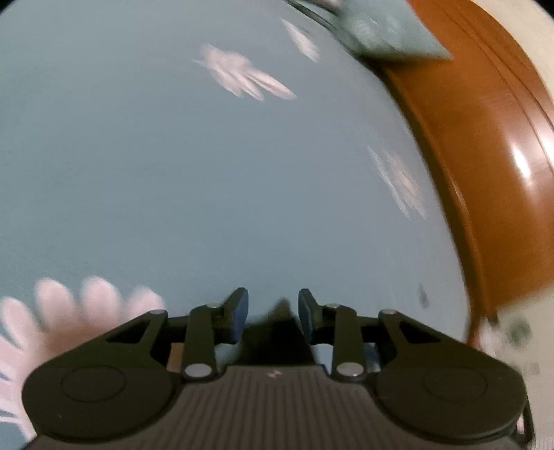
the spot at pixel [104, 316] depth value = 11 centimeters
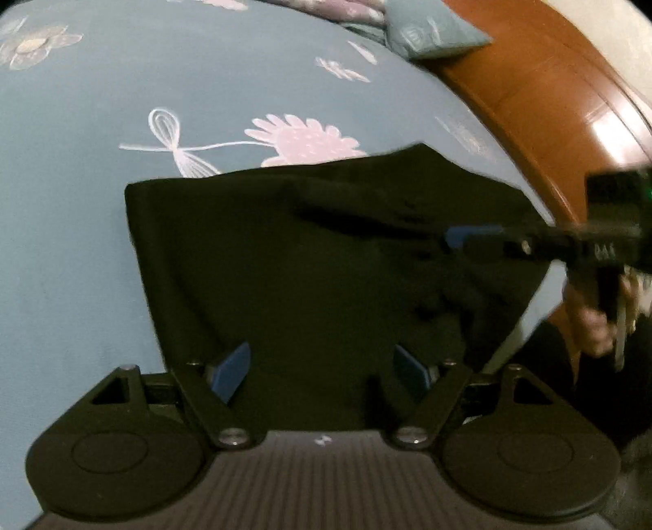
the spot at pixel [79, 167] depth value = 16 centimeters
